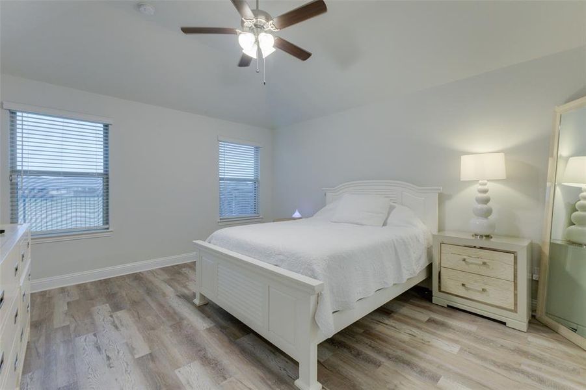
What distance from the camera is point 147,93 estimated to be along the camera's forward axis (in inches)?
132

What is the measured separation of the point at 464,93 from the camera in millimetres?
2787

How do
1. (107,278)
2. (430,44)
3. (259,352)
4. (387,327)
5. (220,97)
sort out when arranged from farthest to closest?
(220,97) > (107,278) > (430,44) > (387,327) > (259,352)

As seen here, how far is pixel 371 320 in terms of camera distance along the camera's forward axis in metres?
2.23

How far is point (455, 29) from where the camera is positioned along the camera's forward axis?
232cm

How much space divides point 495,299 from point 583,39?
2.32 meters

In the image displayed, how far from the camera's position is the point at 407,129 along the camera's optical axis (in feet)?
10.6

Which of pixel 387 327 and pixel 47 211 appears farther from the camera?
pixel 47 211

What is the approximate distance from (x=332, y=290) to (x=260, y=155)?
3.74 m

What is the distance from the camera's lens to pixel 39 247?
9.32 ft

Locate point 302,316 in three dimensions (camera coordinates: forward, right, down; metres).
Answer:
(1.50, 0.06, 0.71)

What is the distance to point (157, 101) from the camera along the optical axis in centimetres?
354

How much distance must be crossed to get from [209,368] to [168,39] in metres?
3.13

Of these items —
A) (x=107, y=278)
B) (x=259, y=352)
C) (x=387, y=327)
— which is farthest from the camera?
(x=107, y=278)

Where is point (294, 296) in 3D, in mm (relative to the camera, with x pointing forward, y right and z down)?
(1543, 12, 618)

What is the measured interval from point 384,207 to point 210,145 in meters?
2.90

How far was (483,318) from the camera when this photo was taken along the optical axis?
7.46 feet

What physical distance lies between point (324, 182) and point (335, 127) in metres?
0.90

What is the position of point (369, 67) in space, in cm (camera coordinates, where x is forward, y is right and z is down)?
(299, 90, -150)

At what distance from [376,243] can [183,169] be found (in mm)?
3124

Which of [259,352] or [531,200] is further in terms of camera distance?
[531,200]

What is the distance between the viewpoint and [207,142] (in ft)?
13.7

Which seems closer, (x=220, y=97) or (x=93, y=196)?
(x=93, y=196)
